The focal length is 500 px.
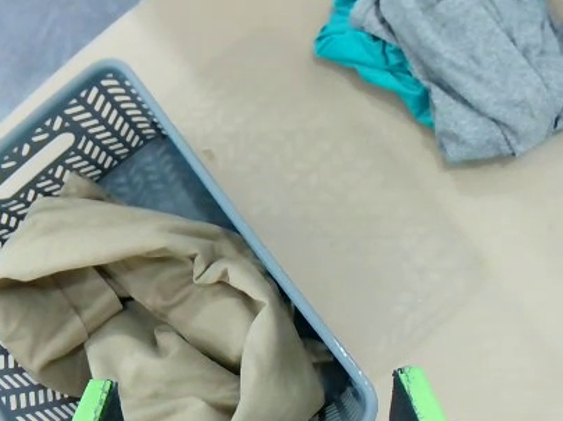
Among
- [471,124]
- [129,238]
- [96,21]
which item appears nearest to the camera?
[129,238]

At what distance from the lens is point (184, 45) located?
46.9cm

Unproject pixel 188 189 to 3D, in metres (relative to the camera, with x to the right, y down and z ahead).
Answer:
(-0.081, -0.018, 0.434)

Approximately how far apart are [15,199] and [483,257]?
1.288 feet

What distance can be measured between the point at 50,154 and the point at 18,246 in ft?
0.27

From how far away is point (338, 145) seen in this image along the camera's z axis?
431 millimetres

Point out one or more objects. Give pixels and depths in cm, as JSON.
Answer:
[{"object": "teal-green tee", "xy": [374, 52], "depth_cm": 40.6}, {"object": "heather-grey tee", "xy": [478, 45], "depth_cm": 36.7}]

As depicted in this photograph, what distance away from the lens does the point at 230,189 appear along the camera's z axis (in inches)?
17.10

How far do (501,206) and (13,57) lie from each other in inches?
64.83

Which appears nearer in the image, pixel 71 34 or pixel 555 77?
pixel 555 77

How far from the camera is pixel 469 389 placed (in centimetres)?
37.8

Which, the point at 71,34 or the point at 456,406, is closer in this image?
the point at 456,406

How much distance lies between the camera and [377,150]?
0.43m

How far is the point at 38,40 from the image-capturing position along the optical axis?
1.51m

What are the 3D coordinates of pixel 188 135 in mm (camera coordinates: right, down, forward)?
(-84, -68, 449)

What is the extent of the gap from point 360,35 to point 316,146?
103 mm

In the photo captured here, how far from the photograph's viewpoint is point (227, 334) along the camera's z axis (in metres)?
0.35

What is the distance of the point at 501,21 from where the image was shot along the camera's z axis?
0.37m
